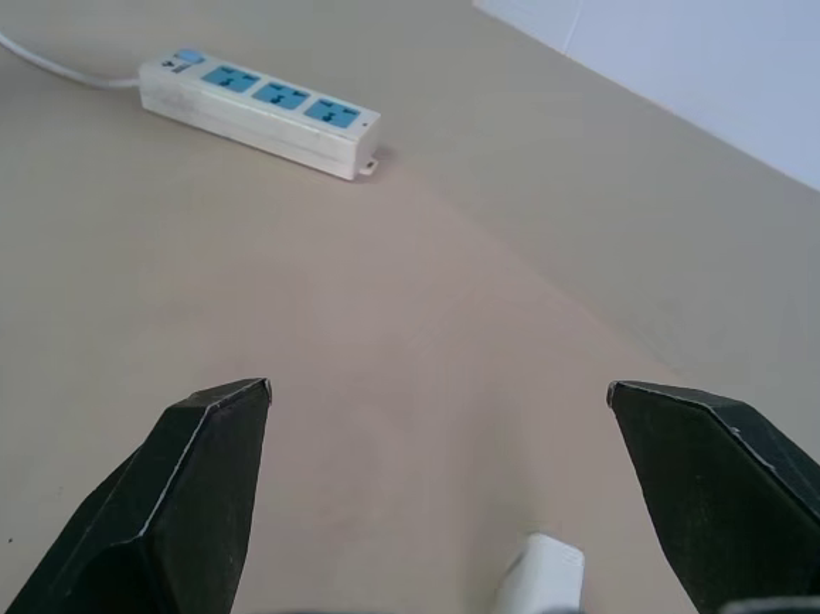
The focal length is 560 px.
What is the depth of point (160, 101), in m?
0.405
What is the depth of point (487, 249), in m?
0.386
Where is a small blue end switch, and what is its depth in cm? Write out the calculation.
Pixel: (336, 113)
Opposite edges: (313, 106), (353, 120)
Size in pixels = sqrt((353 - 313)**2 + (120 - 106)**2) = 42 px
Real size ~ 3.1 cm
Distance from the camera = focal length * real size / size in pixels = 560 * 3.1 / 42 = 41.3 cm
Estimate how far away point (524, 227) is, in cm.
41.4
